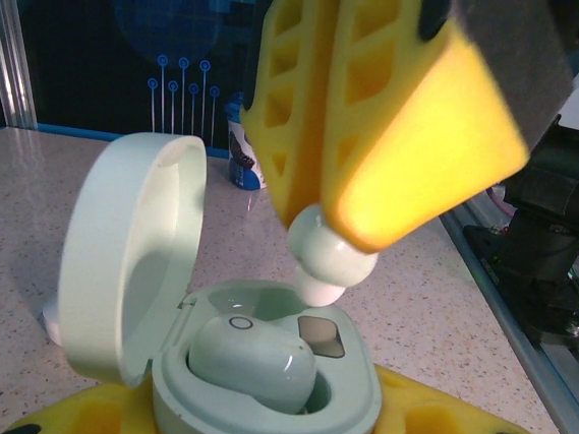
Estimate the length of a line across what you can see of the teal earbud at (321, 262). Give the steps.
True size: about 1.6 cm
Endpoints: (288, 235), (351, 286)
Size in the image = sqrt((351 - 288)^2 + (286 - 235)^2) = 81 px
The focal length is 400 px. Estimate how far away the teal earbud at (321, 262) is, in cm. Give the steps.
Distance from the camera = focal length * true size / size in the image = 400 * 1.6 / 81 = 7.9 cm
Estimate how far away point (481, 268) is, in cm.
41.4
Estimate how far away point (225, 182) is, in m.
0.551
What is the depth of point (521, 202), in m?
0.355
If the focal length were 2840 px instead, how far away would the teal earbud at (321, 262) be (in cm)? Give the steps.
Distance from the camera = focal length * true size / size in the image = 2840 * 1.6 / 81 = 56.1 cm
